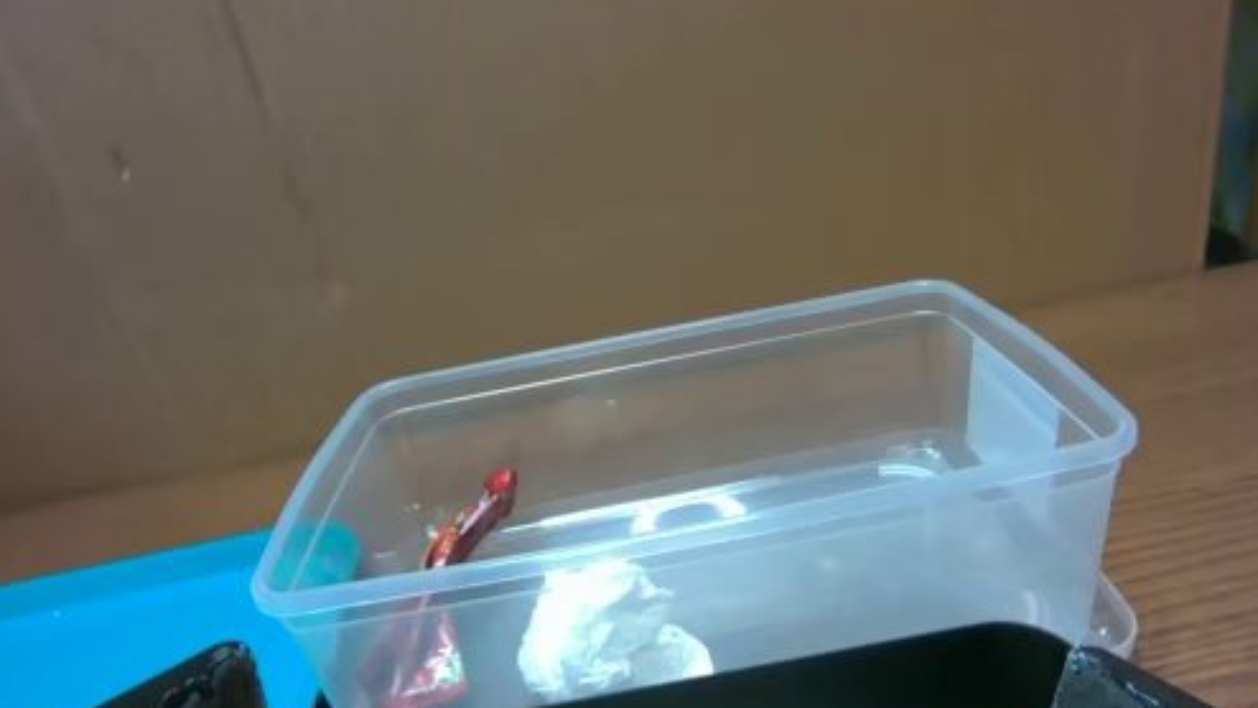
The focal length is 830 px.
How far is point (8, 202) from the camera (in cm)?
53.5
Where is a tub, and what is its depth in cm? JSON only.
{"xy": [714, 416], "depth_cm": 45.9}
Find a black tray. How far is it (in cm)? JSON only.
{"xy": [816, 699], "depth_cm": 29.5}
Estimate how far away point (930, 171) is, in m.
0.600
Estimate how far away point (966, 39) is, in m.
0.563
